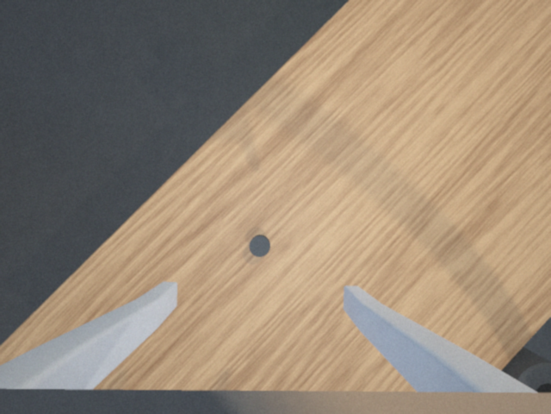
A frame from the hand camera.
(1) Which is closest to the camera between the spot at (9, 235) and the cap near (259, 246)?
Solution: The cap near (259, 246).
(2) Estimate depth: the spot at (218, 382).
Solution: 0.391 m.
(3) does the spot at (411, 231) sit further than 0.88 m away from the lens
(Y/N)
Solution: N.
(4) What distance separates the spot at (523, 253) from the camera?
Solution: 0.407 m.
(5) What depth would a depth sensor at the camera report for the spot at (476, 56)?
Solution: 0.414 m.
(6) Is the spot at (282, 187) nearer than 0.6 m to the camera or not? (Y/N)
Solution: Y.
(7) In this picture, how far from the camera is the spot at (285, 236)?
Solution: 0.399 m.
